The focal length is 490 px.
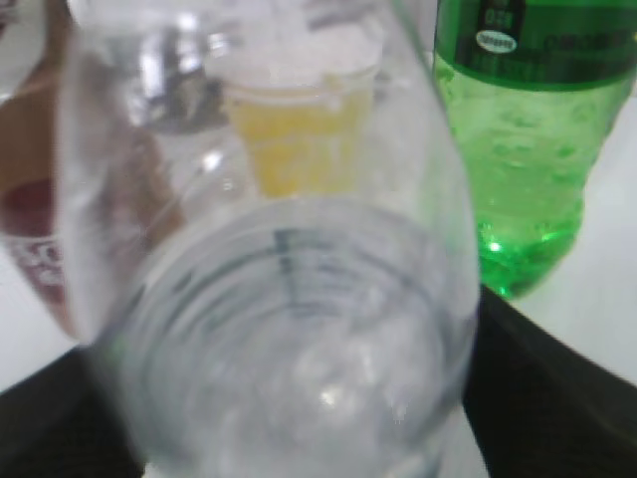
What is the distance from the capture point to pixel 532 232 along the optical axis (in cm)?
16.2

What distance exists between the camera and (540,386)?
7.9 centimetres

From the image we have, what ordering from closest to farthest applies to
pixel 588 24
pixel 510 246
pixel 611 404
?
pixel 611 404 → pixel 588 24 → pixel 510 246

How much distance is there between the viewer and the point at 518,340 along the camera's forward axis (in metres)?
0.091

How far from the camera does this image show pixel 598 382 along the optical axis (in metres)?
0.077

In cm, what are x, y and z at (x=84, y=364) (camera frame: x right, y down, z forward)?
(-4.0, 2.4, 8.3)

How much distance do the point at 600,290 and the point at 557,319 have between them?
0.069 ft

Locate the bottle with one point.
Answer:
[289, 329]

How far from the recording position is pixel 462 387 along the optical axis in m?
0.114

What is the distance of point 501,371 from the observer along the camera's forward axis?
0.094 m

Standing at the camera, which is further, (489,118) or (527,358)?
(489,118)

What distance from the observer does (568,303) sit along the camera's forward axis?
0.162 m

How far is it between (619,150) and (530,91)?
13.1 centimetres

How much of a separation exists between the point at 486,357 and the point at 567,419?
0.029 metres

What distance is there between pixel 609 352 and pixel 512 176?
0.060 meters

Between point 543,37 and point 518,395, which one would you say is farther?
point 543,37

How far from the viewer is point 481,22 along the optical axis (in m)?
0.120

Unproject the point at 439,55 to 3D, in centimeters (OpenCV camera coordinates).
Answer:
(3.3, -4.6, 13.7)
